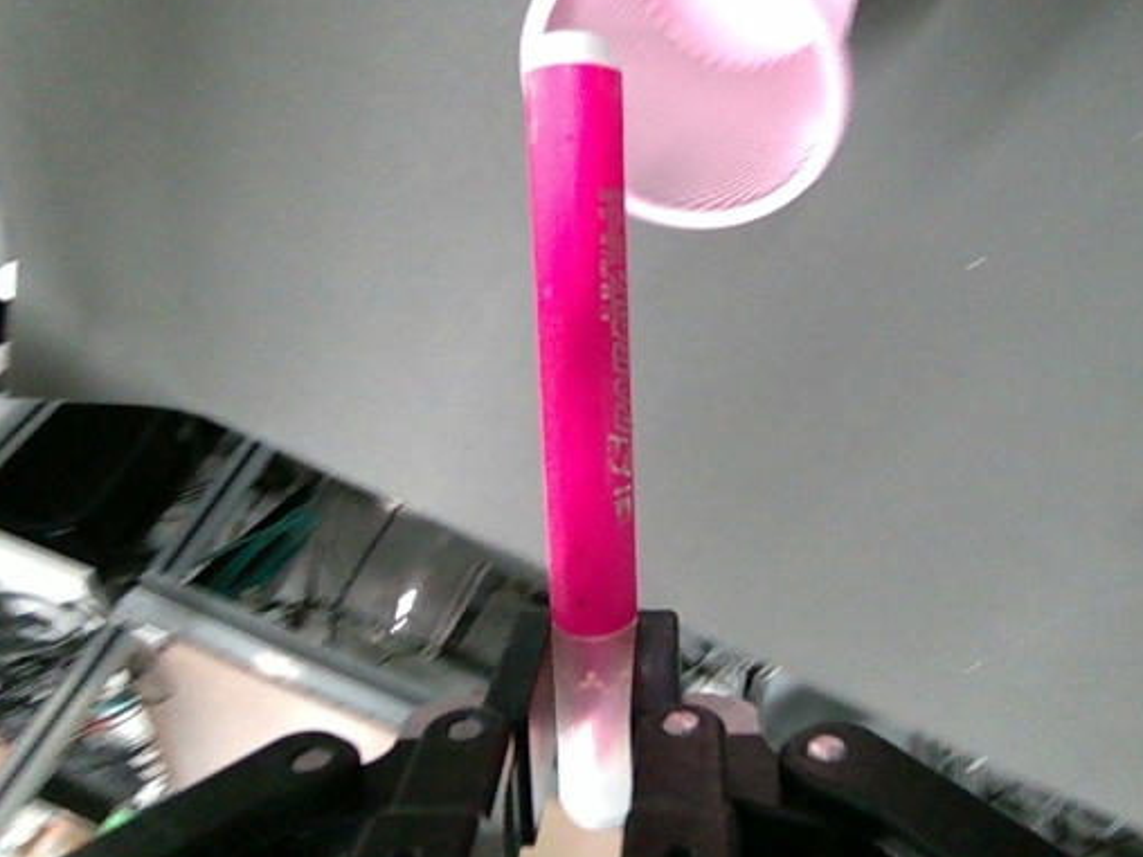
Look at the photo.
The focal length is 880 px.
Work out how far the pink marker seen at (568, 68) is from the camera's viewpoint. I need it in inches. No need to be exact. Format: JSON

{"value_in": 5}

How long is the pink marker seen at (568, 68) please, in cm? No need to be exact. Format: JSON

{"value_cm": 13}

